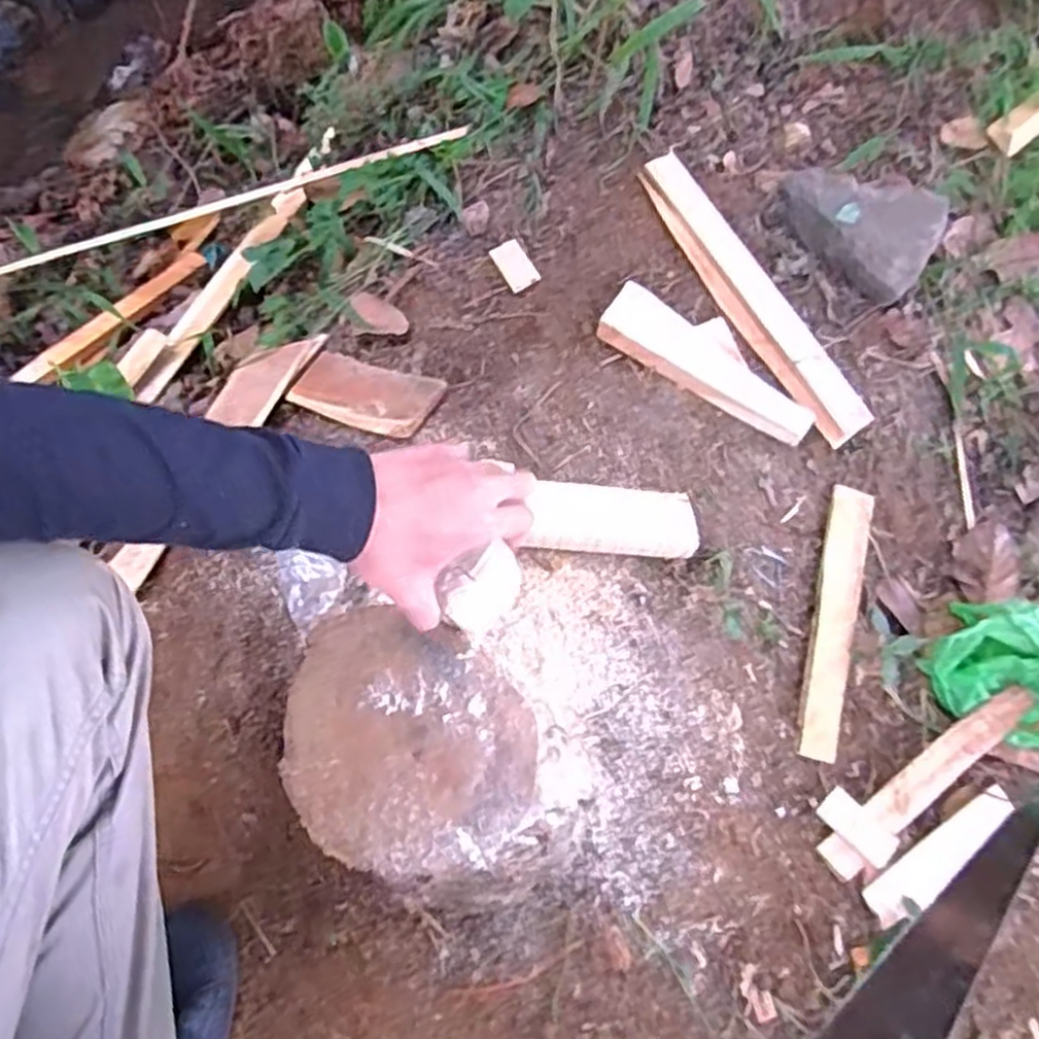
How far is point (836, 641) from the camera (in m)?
0.813
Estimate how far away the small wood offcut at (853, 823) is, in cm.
76.6
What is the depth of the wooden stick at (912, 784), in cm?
80.0
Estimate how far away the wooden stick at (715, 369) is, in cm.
84.3
